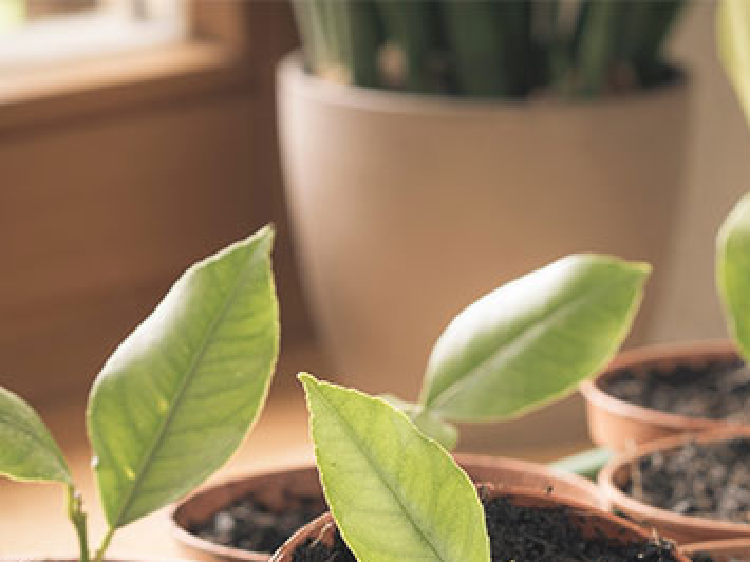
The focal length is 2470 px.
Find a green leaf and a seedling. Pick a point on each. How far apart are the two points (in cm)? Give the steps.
Green leaf: pixel (186, 383), depth ≈ 44.0 cm
Seedling: pixel (446, 539), depth ≈ 40.0 cm
Difference across the image ≈ 5.4 cm
Depth difference = 44.0 − 40.0 = 4.0 cm
Total distance = √(difference across the image² + depth difference²) = √(5.4² + 4.0²) = 6.7 cm
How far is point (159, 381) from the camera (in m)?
0.440
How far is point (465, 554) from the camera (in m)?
0.400
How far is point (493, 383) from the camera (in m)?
0.472
